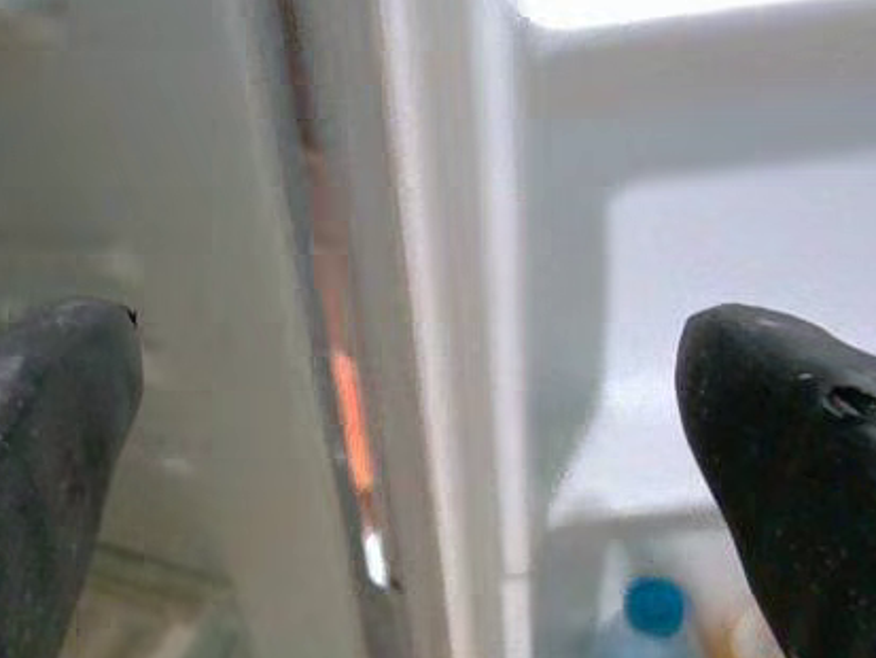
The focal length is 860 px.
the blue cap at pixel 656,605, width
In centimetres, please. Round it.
3cm

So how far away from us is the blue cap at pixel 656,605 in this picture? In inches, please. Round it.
17in

